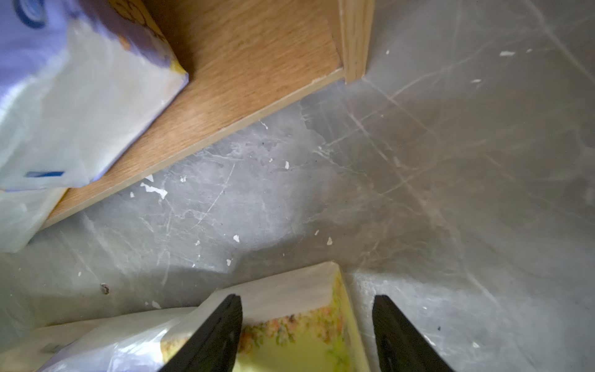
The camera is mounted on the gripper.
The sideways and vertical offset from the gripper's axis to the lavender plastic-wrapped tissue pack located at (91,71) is 8.5 centimetres left and 8.9 centimetres up.
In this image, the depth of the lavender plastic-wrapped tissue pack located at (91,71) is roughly 8.2 centimetres.
